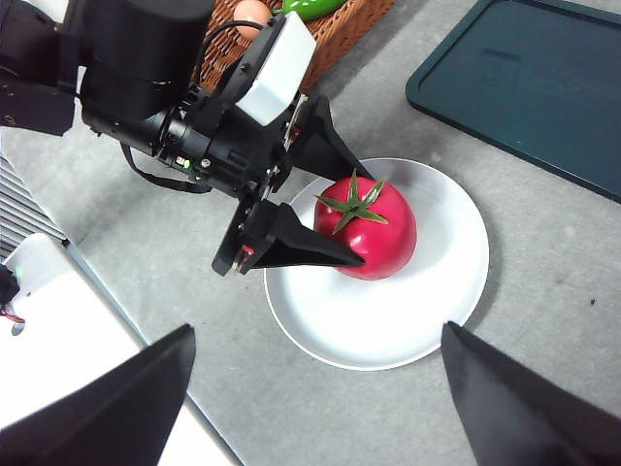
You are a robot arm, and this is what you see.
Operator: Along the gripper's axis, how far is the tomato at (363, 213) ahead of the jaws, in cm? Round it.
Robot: Approx. 18 cm.
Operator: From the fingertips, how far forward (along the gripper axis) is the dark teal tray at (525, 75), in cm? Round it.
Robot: Approx. 32 cm.
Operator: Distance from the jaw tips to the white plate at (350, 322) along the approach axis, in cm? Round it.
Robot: Approx. 20 cm.
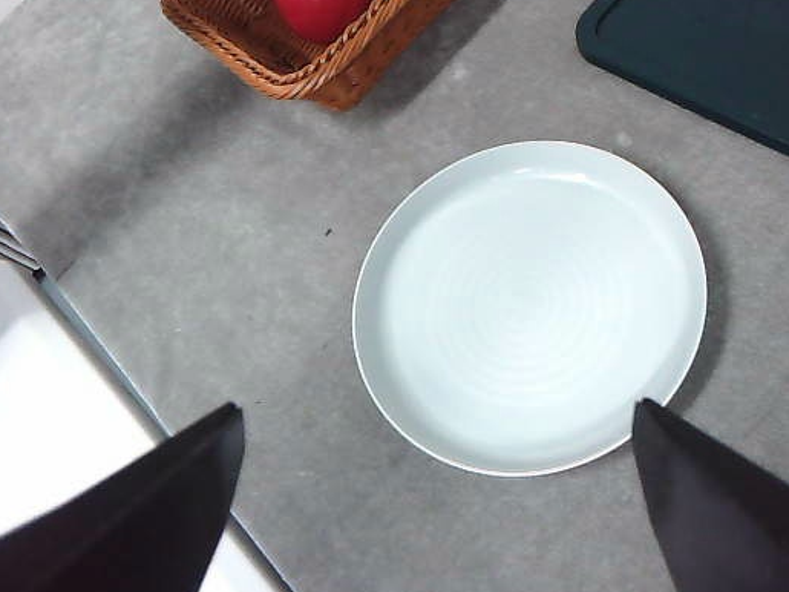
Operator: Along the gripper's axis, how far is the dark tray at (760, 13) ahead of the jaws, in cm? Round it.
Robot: Approx. 32 cm.
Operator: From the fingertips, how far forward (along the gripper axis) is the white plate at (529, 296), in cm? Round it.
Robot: Approx. 23 cm.
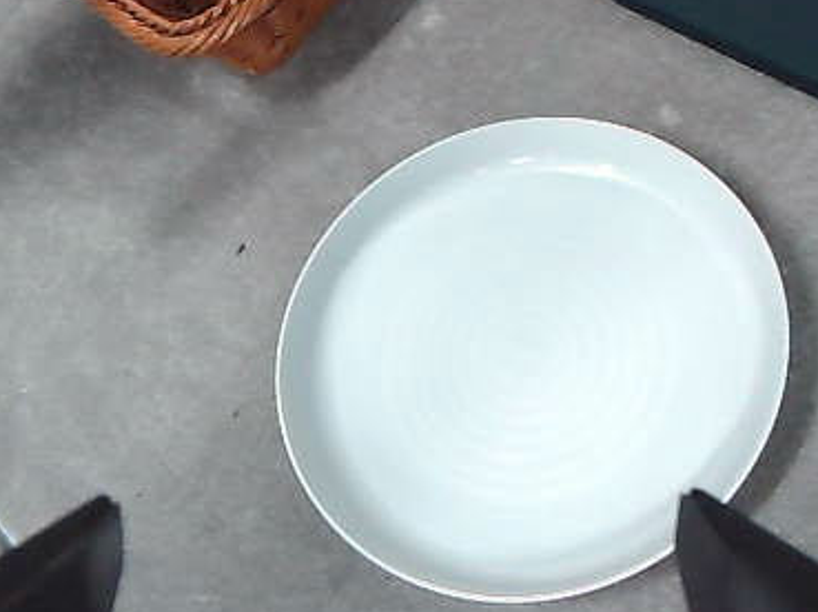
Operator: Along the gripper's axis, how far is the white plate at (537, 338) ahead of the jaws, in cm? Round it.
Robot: Approx. 23 cm.
